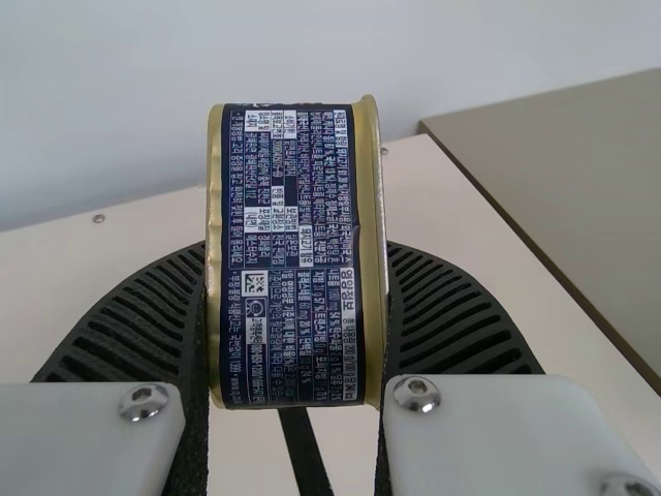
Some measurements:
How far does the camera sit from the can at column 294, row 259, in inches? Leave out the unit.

4.0

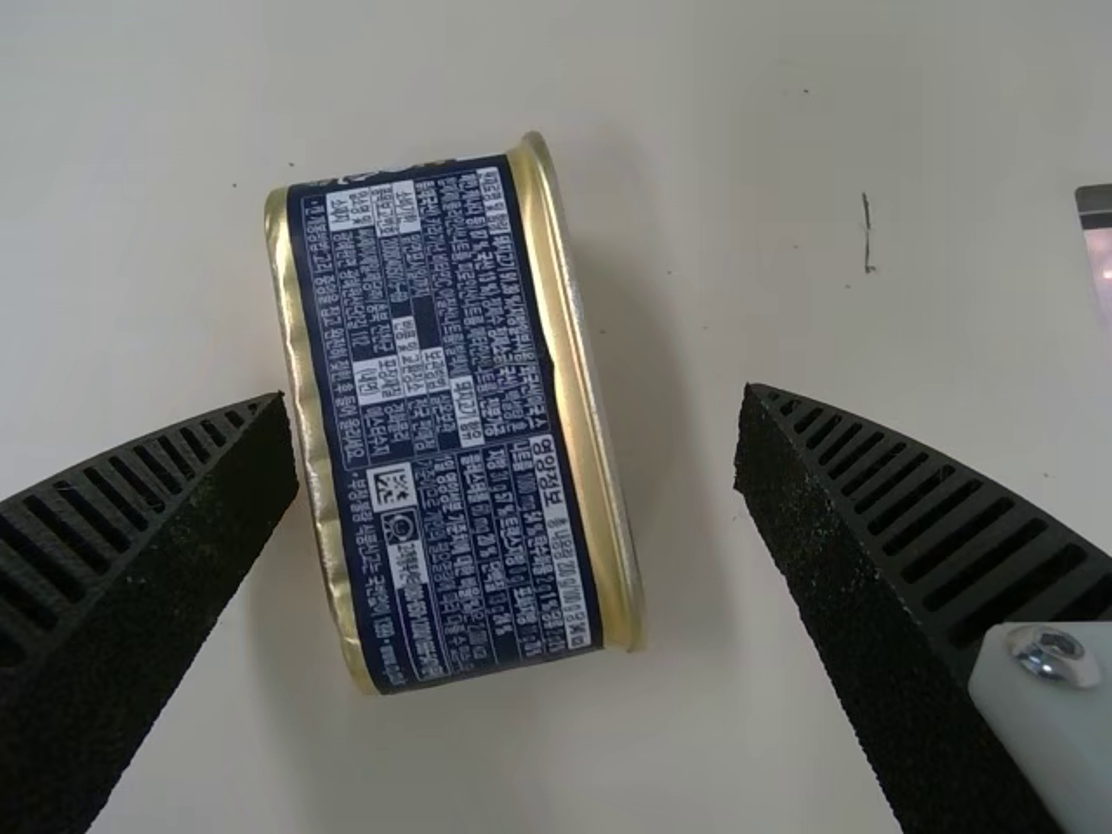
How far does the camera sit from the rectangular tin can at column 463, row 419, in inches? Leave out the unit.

4.5

